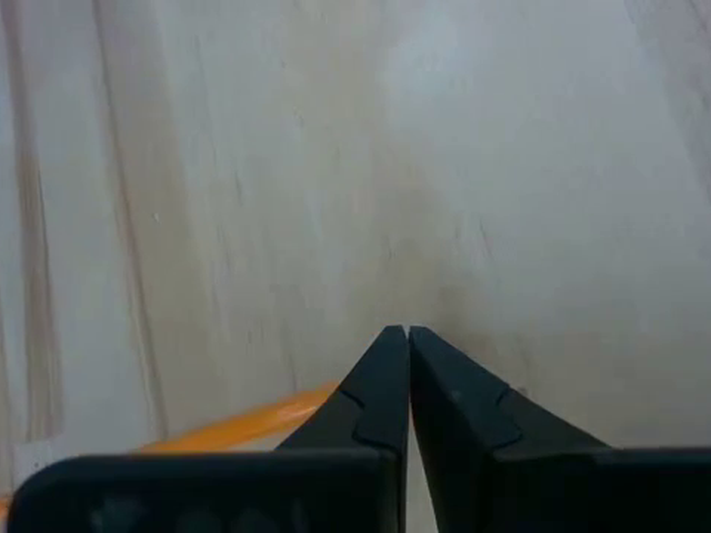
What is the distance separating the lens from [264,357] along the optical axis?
14.6 cm

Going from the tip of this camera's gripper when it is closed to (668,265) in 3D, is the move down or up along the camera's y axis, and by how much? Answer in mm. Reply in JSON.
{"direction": "up", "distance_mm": 18}

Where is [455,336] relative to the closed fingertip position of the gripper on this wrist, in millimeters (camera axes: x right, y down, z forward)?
(10, -1, 8)

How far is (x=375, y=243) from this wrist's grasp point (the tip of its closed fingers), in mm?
33

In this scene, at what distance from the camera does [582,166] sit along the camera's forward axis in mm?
104

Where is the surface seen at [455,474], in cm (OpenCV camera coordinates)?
(1.5, 3.2, 7.4)

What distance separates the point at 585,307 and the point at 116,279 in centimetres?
16.3

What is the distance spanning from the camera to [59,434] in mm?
197

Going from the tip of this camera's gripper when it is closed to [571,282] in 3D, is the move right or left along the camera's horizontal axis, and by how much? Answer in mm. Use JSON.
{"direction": "right", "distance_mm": 33}

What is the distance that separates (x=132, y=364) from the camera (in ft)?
0.580

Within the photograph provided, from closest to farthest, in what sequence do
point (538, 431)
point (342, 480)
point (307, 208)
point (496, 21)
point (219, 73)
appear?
1. point (342, 480)
2. point (538, 431)
3. point (496, 21)
4. point (307, 208)
5. point (219, 73)

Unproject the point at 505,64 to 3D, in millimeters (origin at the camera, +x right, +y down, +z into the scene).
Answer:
(36, -48, 114)

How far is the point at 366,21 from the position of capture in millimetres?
135

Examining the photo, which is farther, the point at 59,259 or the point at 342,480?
the point at 59,259

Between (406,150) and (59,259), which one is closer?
(406,150)

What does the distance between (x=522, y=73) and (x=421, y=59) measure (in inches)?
1.07

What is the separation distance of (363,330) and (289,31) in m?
0.094

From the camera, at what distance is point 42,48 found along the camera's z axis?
8.83 inches

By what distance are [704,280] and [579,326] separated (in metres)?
0.025

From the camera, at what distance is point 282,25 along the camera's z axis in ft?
0.495

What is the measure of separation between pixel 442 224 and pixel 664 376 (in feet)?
0.190

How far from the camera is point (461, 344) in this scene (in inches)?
4.55

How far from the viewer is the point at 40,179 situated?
21.8cm

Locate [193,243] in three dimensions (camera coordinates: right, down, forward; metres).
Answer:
(-0.054, -0.008, 0.165)

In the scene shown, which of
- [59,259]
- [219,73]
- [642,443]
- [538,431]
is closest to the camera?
[538,431]

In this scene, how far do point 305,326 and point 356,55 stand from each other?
0.256 ft
